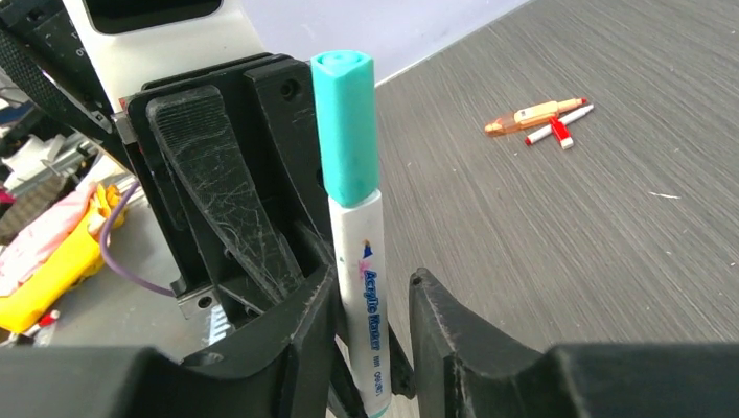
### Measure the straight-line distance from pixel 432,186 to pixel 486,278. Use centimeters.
15.2

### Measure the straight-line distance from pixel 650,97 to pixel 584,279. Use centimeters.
22.9

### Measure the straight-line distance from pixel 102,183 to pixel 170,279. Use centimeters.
40.9

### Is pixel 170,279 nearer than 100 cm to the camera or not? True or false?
true

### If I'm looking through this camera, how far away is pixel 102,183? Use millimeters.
952

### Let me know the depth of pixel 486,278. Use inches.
16.8

